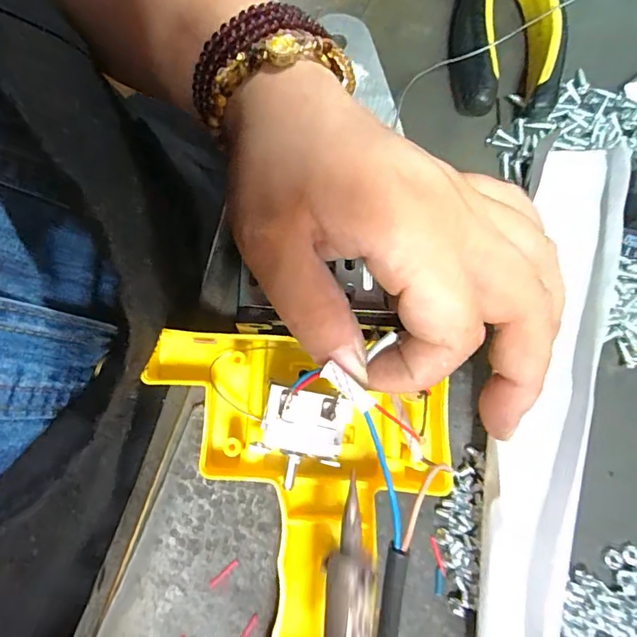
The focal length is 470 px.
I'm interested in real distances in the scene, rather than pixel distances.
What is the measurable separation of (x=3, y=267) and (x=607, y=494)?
257 millimetres

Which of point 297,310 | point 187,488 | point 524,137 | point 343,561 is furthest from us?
point 524,137

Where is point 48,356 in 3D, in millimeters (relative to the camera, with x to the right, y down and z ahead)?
(-89, 12, 144)

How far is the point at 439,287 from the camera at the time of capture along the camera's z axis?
0.452ft

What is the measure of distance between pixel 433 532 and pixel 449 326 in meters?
0.12

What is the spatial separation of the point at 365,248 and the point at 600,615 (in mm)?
188

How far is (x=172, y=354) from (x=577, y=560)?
7.74 inches

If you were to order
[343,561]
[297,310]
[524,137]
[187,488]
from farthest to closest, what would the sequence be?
1. [524,137]
2. [187,488]
3. [297,310]
4. [343,561]

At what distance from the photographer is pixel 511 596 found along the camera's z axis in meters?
0.19

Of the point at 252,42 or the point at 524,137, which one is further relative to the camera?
the point at 524,137

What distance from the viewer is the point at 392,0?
243mm

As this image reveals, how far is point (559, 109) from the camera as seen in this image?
0.24 m

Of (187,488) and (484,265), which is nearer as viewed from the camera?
(484,265)

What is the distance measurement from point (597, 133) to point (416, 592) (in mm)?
229

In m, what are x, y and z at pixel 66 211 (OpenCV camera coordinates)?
(-0.089, -0.038, 0.151)

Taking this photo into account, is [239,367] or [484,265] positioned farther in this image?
[239,367]

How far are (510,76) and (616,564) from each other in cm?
23.5

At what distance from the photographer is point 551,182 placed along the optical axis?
241mm

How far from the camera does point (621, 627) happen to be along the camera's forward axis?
0.21 meters

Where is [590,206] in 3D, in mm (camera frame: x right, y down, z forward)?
(129, -56, 239)

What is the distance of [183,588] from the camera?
0.664 ft

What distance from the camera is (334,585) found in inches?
5.07

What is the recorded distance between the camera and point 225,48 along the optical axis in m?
0.15
